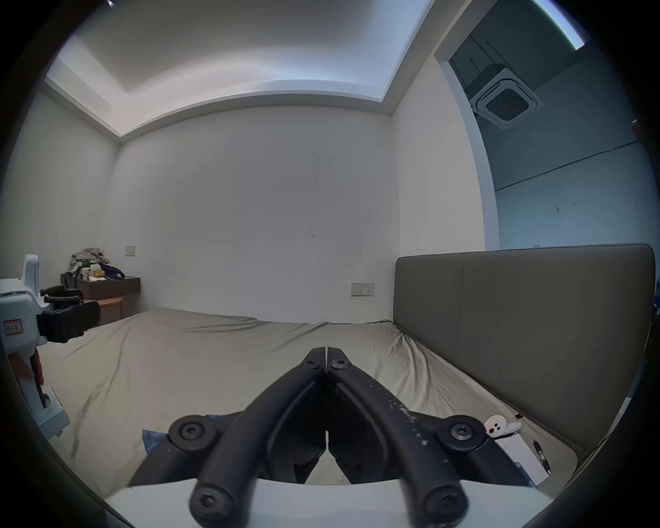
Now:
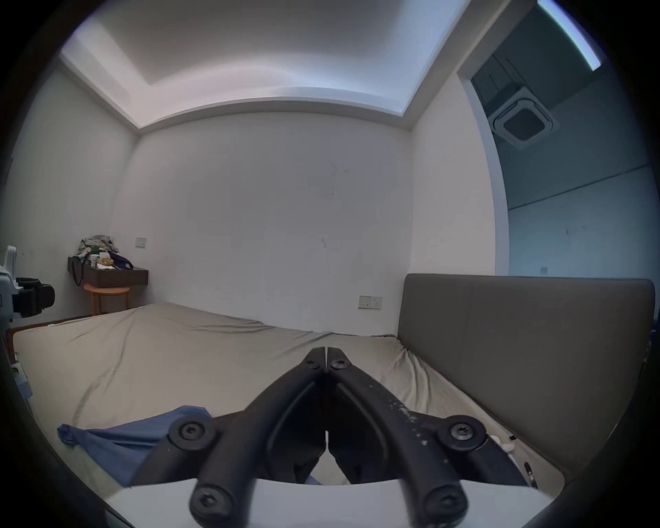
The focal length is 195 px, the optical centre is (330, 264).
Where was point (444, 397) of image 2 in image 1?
[444, 378]
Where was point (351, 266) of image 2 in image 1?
[341, 254]
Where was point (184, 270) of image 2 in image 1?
[175, 273]
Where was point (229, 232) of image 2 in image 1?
[216, 231]
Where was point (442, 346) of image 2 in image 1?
[438, 327]
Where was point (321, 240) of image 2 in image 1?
[308, 231]
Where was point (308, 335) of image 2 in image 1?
[303, 327]
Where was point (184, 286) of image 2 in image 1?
[176, 290]
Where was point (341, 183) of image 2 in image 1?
[324, 173]
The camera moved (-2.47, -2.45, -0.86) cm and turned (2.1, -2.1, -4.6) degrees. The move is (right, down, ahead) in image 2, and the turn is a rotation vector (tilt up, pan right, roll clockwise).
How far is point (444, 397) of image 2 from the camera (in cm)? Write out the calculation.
In image 1: (444, 378)
Lens distortion: too large to triangulate
Depth by eye ≈ 57.5 cm
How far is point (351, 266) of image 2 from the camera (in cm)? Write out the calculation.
In image 1: (341, 254)
Lens distortion: small
With the camera's turn undone = (341, 254) rotated by (-2.1, 2.1, 4.6) degrees = (349, 262)
Parallax in y = 262 - 266 = -4 px, too small to triangulate
Depth by eye ≈ 142.8 cm
